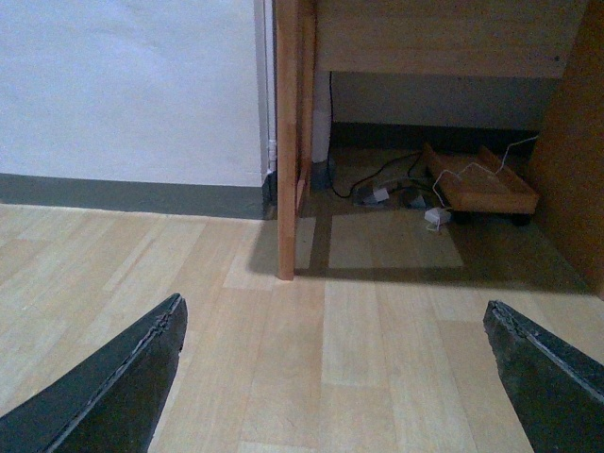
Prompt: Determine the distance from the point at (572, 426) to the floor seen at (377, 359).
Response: ~68.2 cm

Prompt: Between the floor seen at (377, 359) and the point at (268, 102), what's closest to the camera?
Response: The floor seen at (377, 359) is nearer.

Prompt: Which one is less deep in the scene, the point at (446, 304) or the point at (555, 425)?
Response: The point at (555, 425), by the look of it.

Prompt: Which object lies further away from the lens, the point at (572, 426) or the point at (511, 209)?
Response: The point at (511, 209) is more distant.

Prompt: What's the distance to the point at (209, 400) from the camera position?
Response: The point at (209, 400) sits about 64.0 cm away.

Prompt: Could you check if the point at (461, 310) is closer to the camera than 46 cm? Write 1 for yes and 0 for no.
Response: 0

